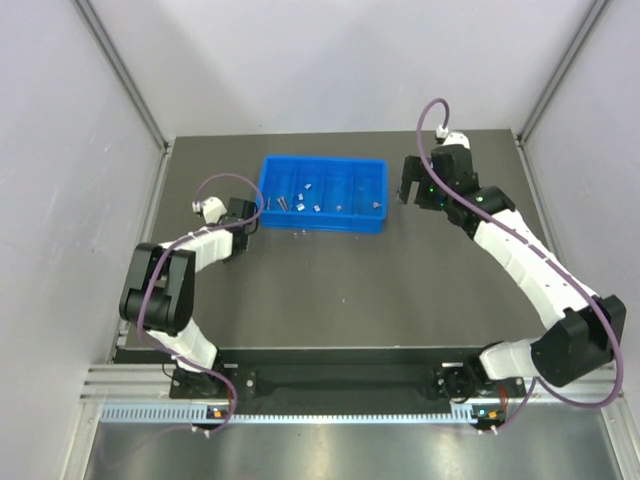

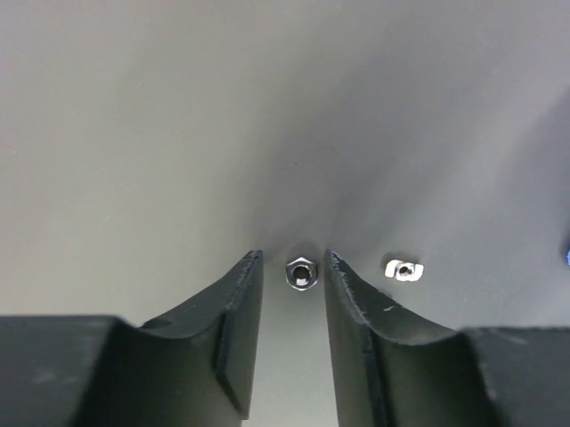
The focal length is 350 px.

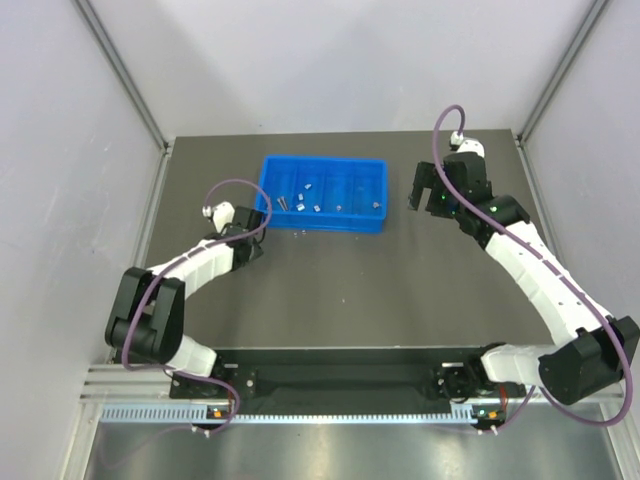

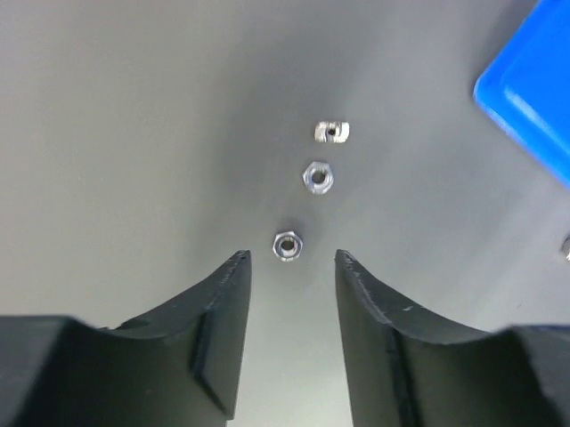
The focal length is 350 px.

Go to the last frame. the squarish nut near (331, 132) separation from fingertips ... 6.0 cm
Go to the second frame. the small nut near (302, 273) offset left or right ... right 0.5 cm
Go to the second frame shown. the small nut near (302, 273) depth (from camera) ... 15.2 cm
